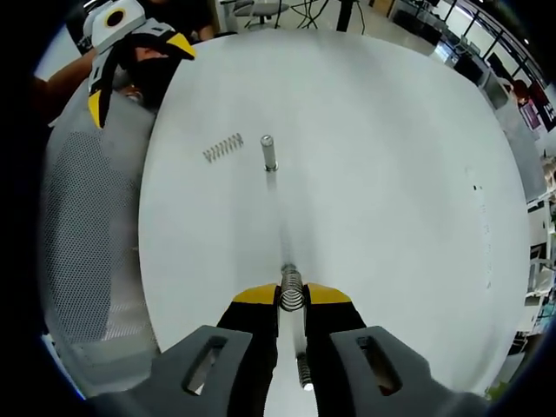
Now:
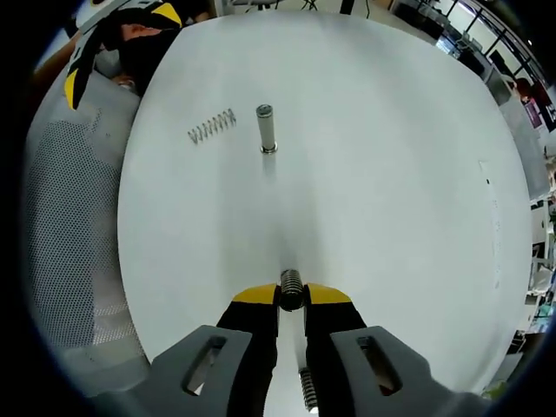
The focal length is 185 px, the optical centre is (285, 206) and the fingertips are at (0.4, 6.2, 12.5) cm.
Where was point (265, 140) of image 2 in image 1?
[268, 160]
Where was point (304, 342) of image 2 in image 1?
[304, 341]
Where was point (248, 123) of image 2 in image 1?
[252, 146]
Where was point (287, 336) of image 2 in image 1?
[286, 331]
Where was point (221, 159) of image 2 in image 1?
[232, 176]
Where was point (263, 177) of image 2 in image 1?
[267, 192]
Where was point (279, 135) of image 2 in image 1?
[280, 155]
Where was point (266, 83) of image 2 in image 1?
[268, 107]
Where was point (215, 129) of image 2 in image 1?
[225, 150]
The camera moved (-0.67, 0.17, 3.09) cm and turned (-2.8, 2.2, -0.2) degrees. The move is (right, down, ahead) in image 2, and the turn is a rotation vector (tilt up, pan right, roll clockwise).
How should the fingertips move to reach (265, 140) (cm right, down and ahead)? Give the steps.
Same point in image 1: (268, 160)
Lens distortion: too large to triangulate
Depth ≈ 15.1 cm
Right of the camera ≈ -1.7 cm
Down from the camera ≈ -5.7 cm
Offset = (right, down, depth) − fingertips = (-1.7, -5.7, 15.1) − (0.4, 6.2, 12.5) = (-2.1, -11.9, 2.6) cm
Is that point where the fingertips would close? no
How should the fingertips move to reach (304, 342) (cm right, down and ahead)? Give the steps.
Same point in image 1: (304, 341)
Lens distortion: too large to triangulate
Depth ≈ 13.3 cm
Right of the camera ≈ 1.7 cm
Down from the camera ≈ 12.4 cm
Offset = (right, down, depth) − fingertips = (1.7, 12.4, 13.3) − (0.4, 6.2, 12.5) = (1.3, 6.2, 0.8) cm
Is that point where the fingertips would close? no
